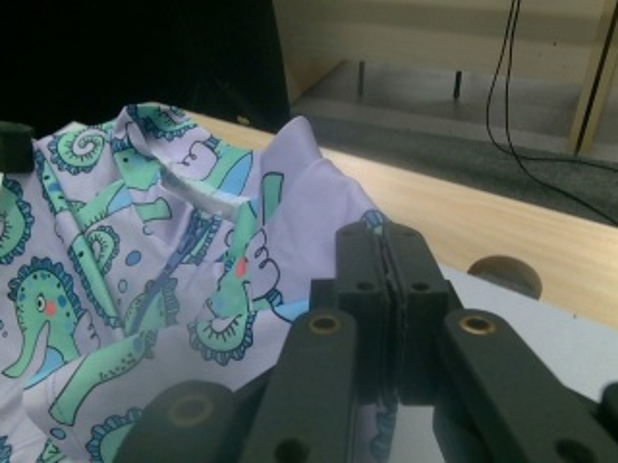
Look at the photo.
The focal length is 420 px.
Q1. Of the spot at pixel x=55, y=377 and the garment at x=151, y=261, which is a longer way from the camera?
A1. the garment at x=151, y=261

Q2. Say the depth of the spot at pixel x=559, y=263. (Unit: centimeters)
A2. around 28.2 cm

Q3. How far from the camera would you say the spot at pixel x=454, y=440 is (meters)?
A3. around 0.066 m

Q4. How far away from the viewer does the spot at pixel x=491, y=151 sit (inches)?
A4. around 54.3 in

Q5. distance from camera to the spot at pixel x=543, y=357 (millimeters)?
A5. around 218 mm

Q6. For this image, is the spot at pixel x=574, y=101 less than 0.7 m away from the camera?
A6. no

